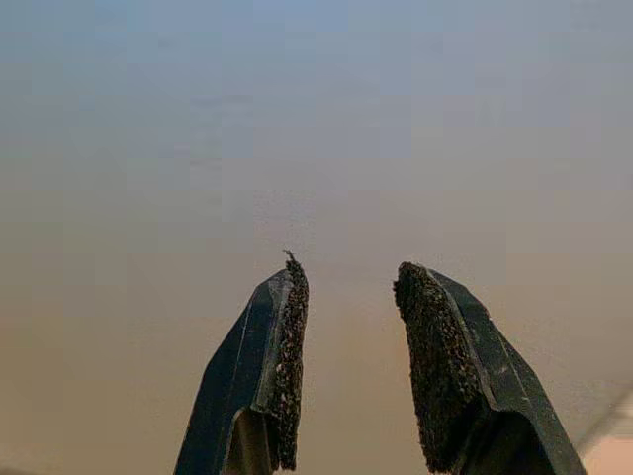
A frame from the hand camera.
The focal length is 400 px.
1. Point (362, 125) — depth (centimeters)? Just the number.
20.0
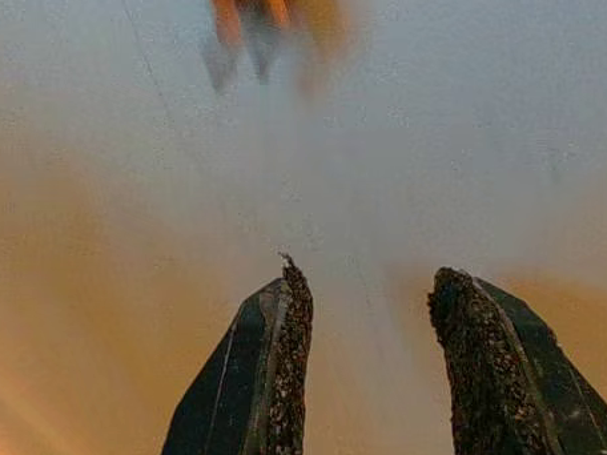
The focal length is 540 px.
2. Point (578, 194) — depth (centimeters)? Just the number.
10.7
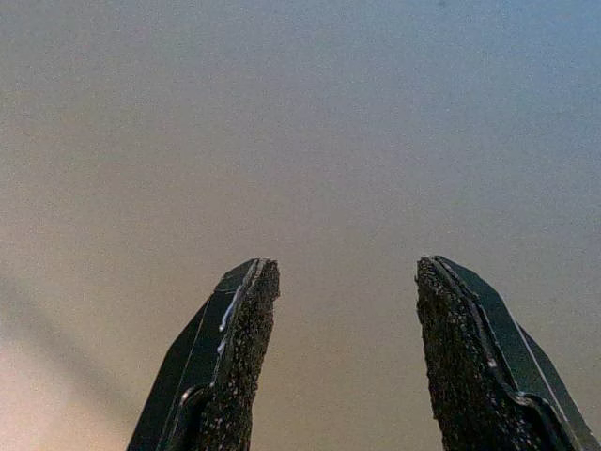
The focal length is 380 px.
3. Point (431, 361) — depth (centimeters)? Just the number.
9.9
